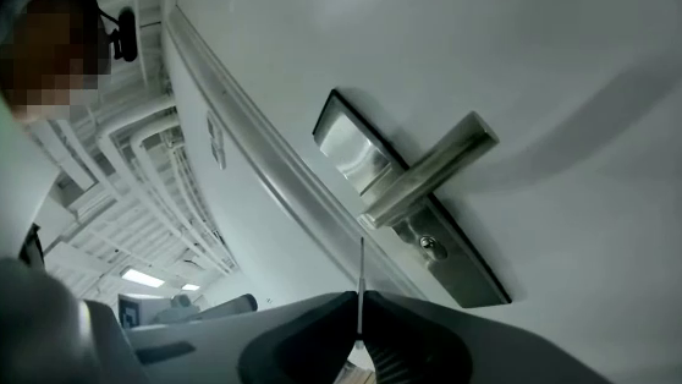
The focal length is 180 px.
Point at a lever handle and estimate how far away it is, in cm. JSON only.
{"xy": [440, 166], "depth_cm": 9.7}
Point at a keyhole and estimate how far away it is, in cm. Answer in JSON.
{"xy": [430, 245], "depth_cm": 20.5}
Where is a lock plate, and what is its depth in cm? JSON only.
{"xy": [467, 274], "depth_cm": 19.6}
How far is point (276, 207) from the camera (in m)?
0.437
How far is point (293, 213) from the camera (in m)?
0.328
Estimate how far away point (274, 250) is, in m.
0.723
